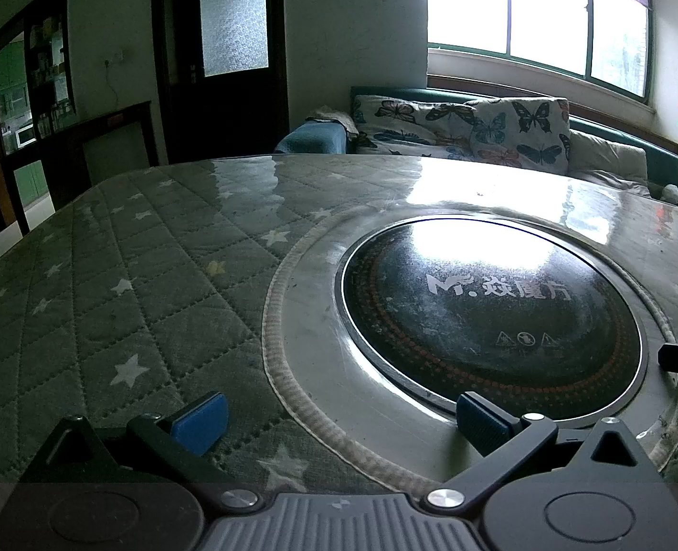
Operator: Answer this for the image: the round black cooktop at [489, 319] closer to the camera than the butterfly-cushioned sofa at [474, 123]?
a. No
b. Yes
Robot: b
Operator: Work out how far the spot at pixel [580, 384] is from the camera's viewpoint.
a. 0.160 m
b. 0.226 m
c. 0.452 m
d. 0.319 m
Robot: a
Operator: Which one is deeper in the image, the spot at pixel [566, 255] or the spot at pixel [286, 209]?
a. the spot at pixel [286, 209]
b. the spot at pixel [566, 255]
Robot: a
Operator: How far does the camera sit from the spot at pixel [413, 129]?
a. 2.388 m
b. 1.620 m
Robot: b
